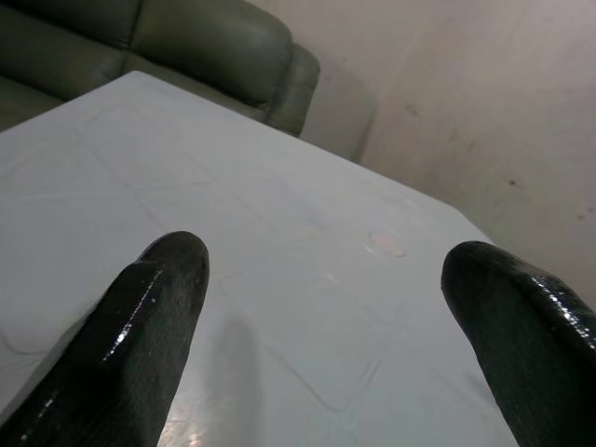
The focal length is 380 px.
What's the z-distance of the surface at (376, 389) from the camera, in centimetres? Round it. Approximately 22 centimetres.
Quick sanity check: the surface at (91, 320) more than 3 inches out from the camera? nope
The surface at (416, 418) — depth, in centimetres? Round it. I'd say 22 centimetres.
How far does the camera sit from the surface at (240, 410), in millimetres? 170 millimetres, roughly.
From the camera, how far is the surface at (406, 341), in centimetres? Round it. I'd say 29 centimetres.
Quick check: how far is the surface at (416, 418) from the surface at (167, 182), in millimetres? About 266 millimetres apart.
